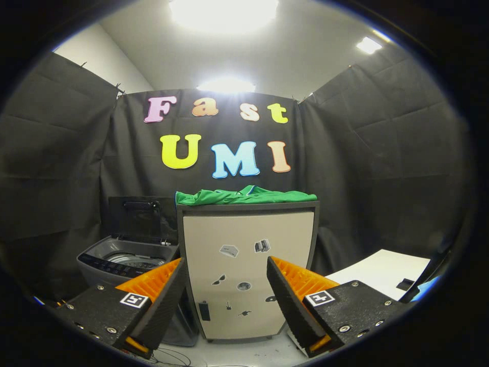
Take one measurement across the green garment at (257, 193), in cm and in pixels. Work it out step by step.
Physical size ≈ 40.6 cm
Edges: (175, 196), (303, 192)
Size in pixels = √((303 − 175)² + (196 − 192)²) = 128 px
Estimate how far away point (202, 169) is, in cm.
124.9
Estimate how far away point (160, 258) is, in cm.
65.7
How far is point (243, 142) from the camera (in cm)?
130.3
